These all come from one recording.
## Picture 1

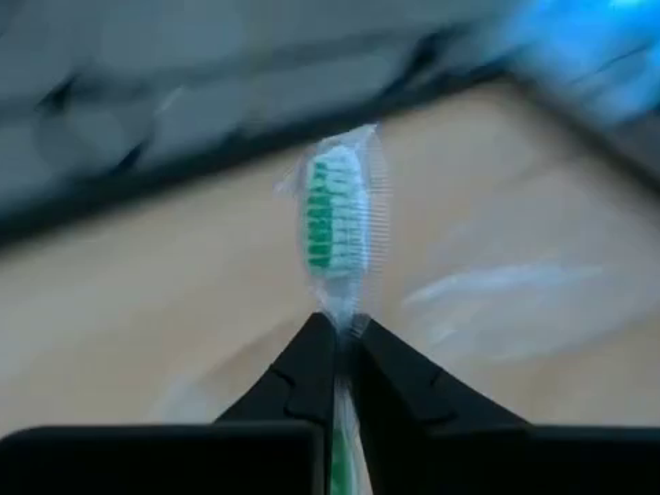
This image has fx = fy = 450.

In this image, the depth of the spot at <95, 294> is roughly 24.3 centimetres.
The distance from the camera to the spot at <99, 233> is 26.9 centimetres.
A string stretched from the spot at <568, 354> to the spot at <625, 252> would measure 18.9 centimetres.
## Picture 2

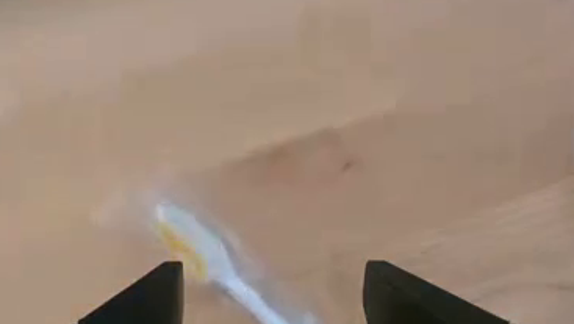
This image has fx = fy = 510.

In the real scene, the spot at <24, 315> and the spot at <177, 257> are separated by 5.4 centimetres, point to point.
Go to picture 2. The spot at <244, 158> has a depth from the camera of 18.6 centimetres.
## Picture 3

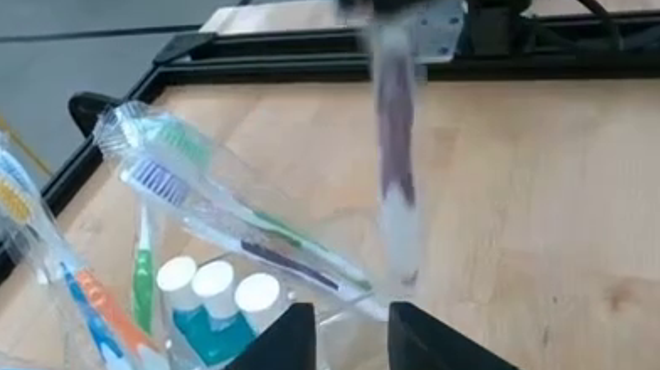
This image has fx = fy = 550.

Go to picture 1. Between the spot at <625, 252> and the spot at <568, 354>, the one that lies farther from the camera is the spot at <625, 252>.
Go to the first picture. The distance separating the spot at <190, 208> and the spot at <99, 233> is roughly 6.3 centimetres.
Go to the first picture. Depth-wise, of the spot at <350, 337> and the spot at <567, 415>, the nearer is the spot at <350, 337>.
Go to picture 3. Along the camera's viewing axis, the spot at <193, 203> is 25.1 centimetres out.
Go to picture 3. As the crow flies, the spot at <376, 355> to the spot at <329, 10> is 46.2 centimetres.
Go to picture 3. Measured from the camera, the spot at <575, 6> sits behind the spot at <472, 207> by 14.4 centimetres.
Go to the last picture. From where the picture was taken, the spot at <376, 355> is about 32.4 centimetres away.
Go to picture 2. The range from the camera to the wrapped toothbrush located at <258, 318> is 16.5 centimetres.
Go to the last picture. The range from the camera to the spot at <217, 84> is 60.9 centimetres.
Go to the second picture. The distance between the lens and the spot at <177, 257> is 17.0 centimetres.
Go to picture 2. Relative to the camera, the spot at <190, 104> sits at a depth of 19.2 centimetres.
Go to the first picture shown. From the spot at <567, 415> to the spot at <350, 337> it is 28.1 centimetres.
